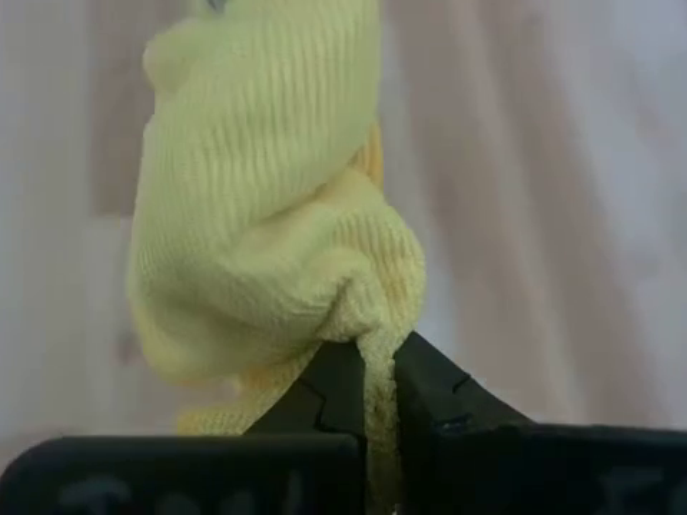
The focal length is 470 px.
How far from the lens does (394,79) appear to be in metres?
0.224

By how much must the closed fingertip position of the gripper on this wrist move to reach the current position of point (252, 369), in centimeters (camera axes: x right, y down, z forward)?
(-2.6, 0.8, 0.2)

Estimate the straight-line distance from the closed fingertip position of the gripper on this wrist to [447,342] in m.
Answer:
0.091

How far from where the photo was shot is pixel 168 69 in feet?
0.355

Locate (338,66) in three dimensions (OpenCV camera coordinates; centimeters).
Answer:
(-0.1, -4.1, 10.1)

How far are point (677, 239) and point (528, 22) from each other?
0.136 meters

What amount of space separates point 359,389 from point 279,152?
0.052 m

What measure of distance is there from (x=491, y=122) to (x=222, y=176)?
173 millimetres

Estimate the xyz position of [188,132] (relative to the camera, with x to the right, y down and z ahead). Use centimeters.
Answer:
(-3.3, -2.6, 9.6)

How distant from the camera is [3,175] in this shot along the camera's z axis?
0.170 meters

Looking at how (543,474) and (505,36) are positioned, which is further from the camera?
(505,36)

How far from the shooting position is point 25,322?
158 millimetres

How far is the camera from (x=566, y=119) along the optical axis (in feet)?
0.790

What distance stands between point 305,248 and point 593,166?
0.196 metres

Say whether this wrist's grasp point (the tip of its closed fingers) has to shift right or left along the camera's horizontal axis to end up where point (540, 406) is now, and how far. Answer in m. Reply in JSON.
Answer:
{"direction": "right", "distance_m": 0.075}

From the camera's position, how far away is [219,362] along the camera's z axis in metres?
0.110

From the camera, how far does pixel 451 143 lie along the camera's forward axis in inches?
8.67

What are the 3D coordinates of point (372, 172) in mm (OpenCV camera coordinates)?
(7, -21, 117)

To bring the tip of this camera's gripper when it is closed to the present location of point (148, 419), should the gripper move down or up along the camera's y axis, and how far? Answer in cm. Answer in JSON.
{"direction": "down", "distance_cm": 3.8}

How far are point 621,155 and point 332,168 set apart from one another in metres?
0.200

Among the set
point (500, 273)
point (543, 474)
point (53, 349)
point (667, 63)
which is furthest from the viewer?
point (667, 63)

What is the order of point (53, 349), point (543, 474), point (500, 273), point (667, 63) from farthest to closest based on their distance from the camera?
point (667, 63)
point (500, 273)
point (53, 349)
point (543, 474)

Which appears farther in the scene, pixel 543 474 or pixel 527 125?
pixel 527 125

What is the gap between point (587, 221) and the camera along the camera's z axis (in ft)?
0.736

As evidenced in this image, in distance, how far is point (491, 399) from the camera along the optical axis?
0.069m

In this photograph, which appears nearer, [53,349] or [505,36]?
[53,349]

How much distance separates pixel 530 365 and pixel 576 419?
0.091 ft
